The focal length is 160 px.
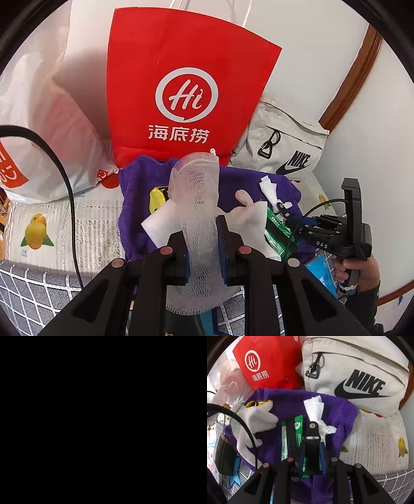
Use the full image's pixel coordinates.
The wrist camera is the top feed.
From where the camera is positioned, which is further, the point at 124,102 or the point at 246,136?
the point at 246,136

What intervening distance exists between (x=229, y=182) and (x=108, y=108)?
254 mm

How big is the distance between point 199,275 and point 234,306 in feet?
0.49

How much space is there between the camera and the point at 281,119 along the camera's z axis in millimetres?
290

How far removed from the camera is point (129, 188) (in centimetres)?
22.1

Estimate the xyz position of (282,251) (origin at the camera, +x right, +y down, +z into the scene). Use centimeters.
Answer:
(14.8, 13.5, 25.0)

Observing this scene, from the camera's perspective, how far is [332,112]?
1.462 ft

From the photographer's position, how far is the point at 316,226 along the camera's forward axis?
0.24 meters

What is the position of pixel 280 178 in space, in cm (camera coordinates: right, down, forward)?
(18.1, -0.2, 34.7)

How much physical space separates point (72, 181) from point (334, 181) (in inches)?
32.87

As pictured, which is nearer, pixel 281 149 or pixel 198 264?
pixel 198 264

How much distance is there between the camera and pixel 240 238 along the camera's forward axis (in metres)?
0.10

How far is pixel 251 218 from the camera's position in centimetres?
19.1

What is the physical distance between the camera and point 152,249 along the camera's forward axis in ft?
0.64

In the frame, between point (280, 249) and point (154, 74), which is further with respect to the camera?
point (280, 249)

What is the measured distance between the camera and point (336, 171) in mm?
506

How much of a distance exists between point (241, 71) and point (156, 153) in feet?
0.62

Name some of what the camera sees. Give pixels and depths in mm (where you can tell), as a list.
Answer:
- red paper bag [186, 85]: 180 mm
- white plastic bag [38, 116]
- white foam mesh sleeve [196, 186]
- purple towel [136, 196]: 225 mm
- blue packet [321, 271]: 188 mm
